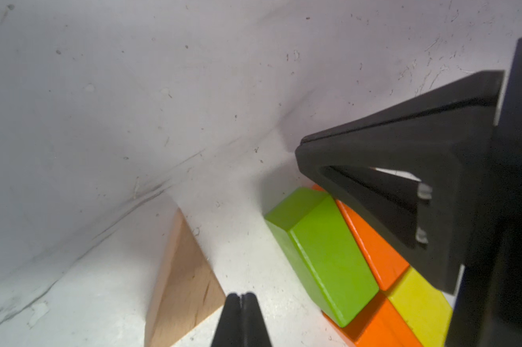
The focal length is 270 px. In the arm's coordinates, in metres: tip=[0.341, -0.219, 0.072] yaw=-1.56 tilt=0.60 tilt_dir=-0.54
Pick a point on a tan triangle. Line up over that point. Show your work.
Tan triangle: pixel (183, 284)
Spot straight below the gripper: (211, 261)
Gap right in the picture ≈ -0.018 m
Gap up in the picture ≈ 0.001 m
Picture right, in the arm's axes = (cos(yaw), sin(yaw)) = (cos(-1.56), sin(-1.56)) = (0.011, -1.000)
Picture up, in the arm's axes = (-sin(yaw), cos(yaw)) = (1.000, 0.011)
Move = gap right × picture right + gap up × picture up = -0.018 × (0.011, -1.000) + 0.001 × (1.000, 0.011) = (0.001, 0.018) m
Goal = tip + move = (0.341, -0.219) + (0.001, 0.018) = (0.342, -0.201) m
Length of the move = √(0.001² + 0.018²) = 0.018 m
Lined up before the move (within 0.02 m)? 0.018 < 0.02, so yes
